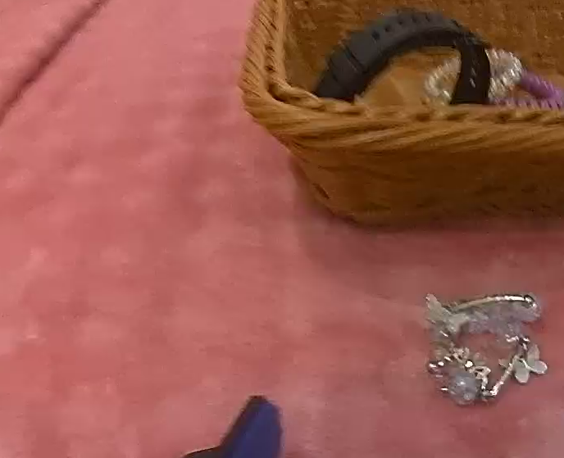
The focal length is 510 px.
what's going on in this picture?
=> a brown woven container with a black band and some beaded items in it sits on a pink fabric surface, with a silvery charm bracelet lying nearby and a dark blue tip poking in at the bottom.
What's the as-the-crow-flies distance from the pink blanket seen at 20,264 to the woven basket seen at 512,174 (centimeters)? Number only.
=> 19.3
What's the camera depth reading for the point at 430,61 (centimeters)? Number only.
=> 28.3
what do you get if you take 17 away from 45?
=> 45 minus 17 is 28.
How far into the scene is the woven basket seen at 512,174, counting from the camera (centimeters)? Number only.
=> 16.1
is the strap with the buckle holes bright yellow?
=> no, it's black
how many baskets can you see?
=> just one
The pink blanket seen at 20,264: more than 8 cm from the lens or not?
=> Yes
